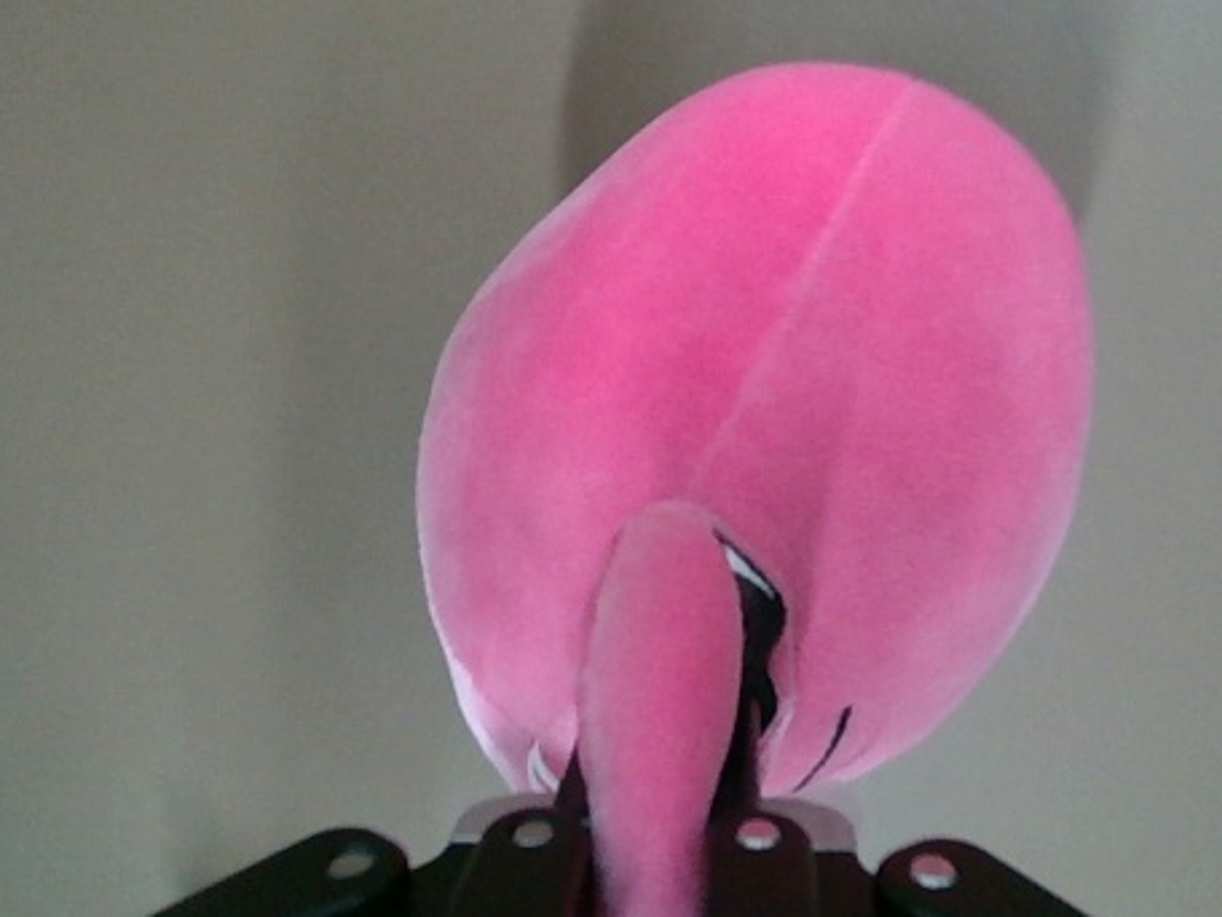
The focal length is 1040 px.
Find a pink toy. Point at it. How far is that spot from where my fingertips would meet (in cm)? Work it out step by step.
Where the fingertips would meet: at (670, 803), depth ≈ 16.4 cm
Pink toy: at (786, 352), depth ≈ 17.5 cm
Ahead = object depth - fingertip depth = 17.5 - 16.4 = 1.1 cm
Right of the fingertips ≈ 1.9 cm
Down from the fingertips ≈ -7.2 cm
Distance = √(ahead² + right² + down²) = √(1.1² + 1.9² + (-7.2)²) = 7.5 cm
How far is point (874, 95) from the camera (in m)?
0.202
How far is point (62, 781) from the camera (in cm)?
48.7
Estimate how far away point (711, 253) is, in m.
0.183
